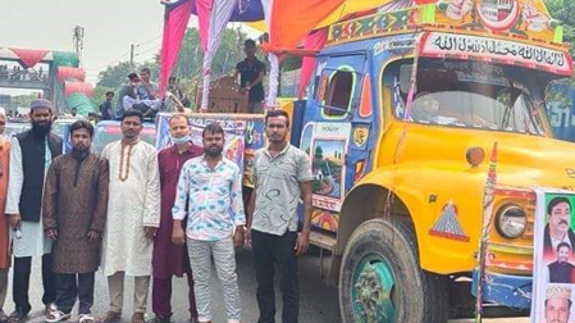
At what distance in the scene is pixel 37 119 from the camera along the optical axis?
5428mm

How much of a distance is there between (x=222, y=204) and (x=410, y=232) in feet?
4.90

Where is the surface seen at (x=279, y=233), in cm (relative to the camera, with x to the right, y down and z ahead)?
(-6, 52, 496)

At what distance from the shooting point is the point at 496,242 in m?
3.79

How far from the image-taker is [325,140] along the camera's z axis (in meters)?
5.69

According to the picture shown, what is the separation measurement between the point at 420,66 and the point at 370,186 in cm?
101

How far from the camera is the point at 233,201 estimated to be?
5248 mm

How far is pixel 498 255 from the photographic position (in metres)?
3.79

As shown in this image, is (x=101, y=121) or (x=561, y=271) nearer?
(x=561, y=271)

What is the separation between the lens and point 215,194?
5174mm

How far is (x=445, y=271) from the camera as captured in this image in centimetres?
395

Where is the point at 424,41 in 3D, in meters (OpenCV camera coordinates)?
(1.00, -0.88, 5.04)

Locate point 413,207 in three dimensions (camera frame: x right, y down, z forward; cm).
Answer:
(78, 28, 429)

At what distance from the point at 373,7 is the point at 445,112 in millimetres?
4087

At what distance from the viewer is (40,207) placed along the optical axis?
17.9 feet

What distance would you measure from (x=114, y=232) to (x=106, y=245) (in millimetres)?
120

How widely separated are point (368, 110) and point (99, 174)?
2199mm

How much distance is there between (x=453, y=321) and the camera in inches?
242

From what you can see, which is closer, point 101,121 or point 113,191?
point 113,191

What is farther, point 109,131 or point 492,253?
point 109,131

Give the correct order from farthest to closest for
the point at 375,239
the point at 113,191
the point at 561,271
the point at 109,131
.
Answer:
the point at 109,131
the point at 113,191
the point at 375,239
the point at 561,271

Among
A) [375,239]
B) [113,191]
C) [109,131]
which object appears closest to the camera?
[375,239]

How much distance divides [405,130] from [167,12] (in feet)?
27.9
